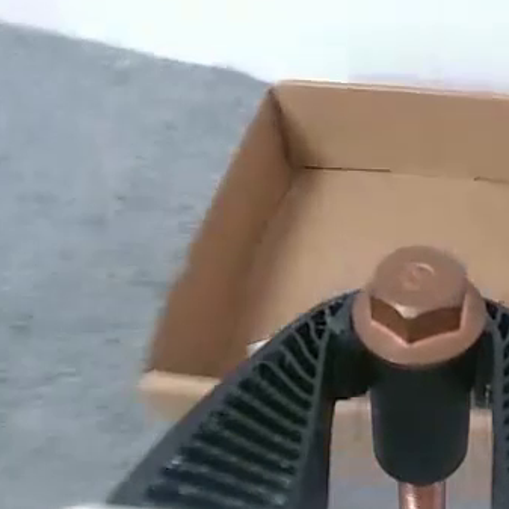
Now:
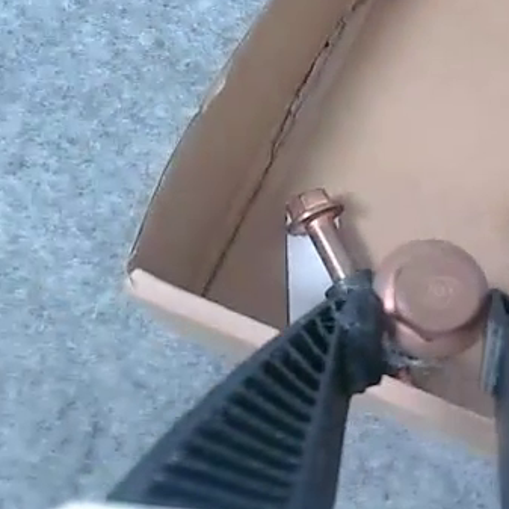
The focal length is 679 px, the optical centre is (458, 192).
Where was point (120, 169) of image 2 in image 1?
[133, 352]
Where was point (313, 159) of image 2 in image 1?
[265, 310]
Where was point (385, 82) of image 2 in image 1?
[305, 249]
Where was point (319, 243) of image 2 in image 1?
hidden
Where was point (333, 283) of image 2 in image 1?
hidden
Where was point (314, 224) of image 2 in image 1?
hidden
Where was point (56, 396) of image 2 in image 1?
out of view
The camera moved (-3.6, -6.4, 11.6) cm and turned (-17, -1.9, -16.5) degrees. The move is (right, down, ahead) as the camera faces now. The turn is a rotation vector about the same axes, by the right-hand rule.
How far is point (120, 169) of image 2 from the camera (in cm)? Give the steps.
Same point in image 1: (133, 352)
Lens distortion: small
Corrected for the turn = (133, 352) rotated by (17, 1.9, 16.5) degrees = (159, 56)
Shift in y = 56 - 169 = -113 px
Pixels from centre = 56 - 192 = -136 px
Depth = (focal length · move down - pixels from centre · move ahead) / shift = (679 · (-6.4) - (-136) · 11.6) / (-113) = (-4345.6 - (-1577.6)) / (-113) = -2768 / (-113) = 24.5 cm
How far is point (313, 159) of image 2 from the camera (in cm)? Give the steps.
Same point in image 1: (265, 310)
Lens distortion: small
Corrected for the turn = (265, 310) rotated by (17, 1.9, 16.5) degrees = (292, 53)
Shift in y = 53 - 159 = -106 px
Pixels from centre = 53 - 192 = -139 px
Depth = (focal length · move down - pixels from centre · move ahead) / shift = (679 · (-6.4) - (-139) · 11.6) / (-106) = (-4345.6 - (-1612.4)) / (-106) = -2733.2 / (-106) = 25.8 cm
